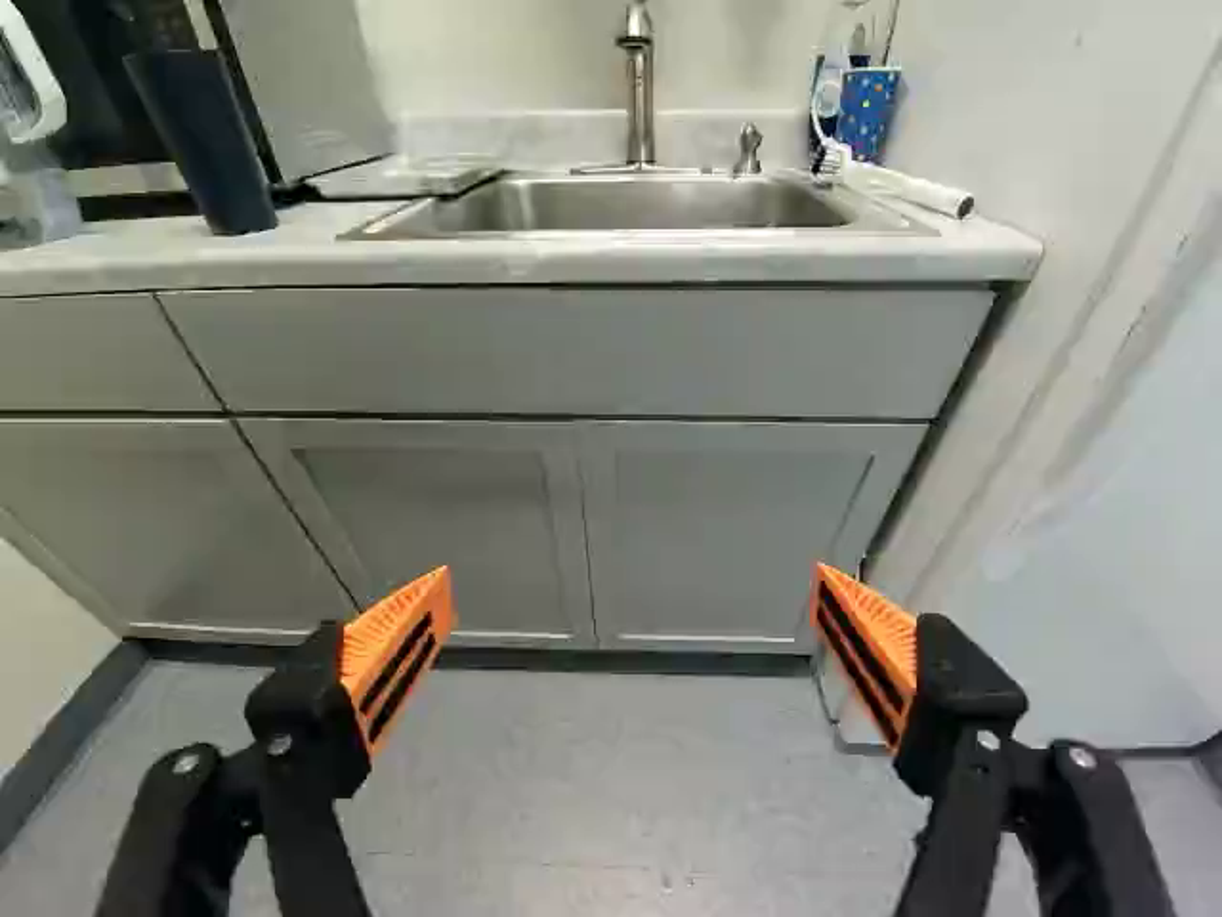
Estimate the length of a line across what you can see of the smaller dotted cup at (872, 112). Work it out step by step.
Actual size ≈ 8.0 cm
Edge pixels: (840, 106), (890, 116)
Apparent size = sqrt((890 - 840)^2 + (116 - 106)^2) = 51 px
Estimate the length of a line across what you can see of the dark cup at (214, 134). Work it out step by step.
Actual size ≈ 7.9 cm
Edge pixels: (172, 155), (242, 121)
Apparent size = sqrt((242 - 172)^2 + (155 - 121)^2) = 78 px
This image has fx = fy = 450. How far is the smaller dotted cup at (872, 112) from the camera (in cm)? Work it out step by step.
Distance = focal length * actual size / apparent size = 450 * 8.0 / 51 = 70.6 cm
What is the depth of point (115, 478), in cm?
67.5
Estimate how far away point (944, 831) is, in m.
0.086
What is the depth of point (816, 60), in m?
0.779
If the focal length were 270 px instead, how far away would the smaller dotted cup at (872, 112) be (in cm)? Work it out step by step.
Distance = focal length * actual size / apparent size = 270 * 8.0 / 51 = 42.4 cm
